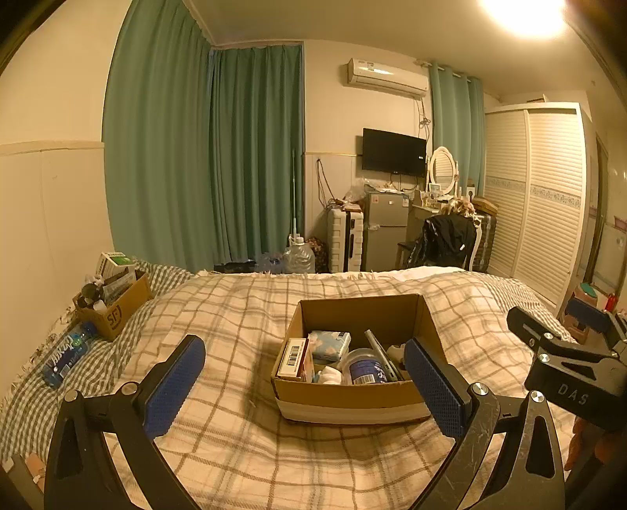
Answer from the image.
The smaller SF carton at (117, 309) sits 455 mm from the camera.
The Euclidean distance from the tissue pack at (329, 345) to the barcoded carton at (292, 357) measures 101 mm.
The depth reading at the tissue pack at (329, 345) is 379 mm.
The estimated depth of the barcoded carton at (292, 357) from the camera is 296 mm.
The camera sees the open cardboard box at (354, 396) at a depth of 246 mm.
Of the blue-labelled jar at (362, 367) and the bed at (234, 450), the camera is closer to the bed.
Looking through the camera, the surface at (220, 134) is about 2038 mm away.
